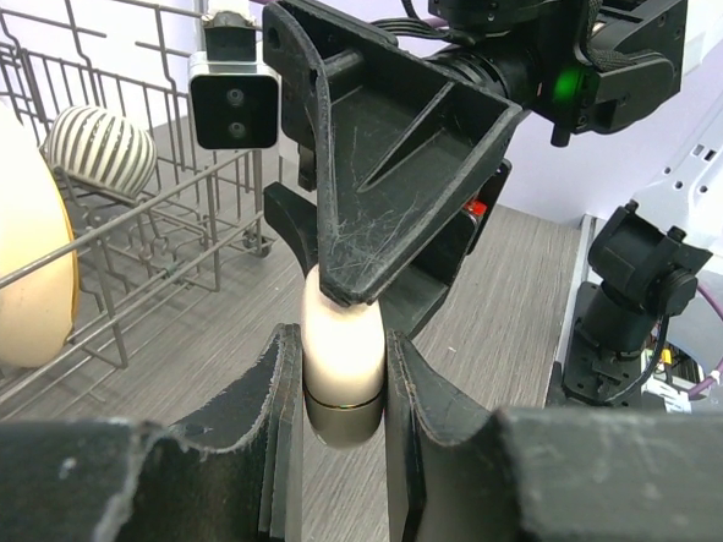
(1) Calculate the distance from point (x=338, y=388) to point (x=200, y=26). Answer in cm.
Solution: 92.3 cm
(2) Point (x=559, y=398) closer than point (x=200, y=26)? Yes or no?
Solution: yes
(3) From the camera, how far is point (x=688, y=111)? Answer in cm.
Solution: 62.9 cm
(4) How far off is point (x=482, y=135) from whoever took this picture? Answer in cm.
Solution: 15.3 cm
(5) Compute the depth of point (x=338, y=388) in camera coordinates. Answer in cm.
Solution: 11.7 cm
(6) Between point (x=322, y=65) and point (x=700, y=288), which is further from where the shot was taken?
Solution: point (x=700, y=288)
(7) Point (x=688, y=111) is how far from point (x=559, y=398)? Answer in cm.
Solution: 44.7 cm
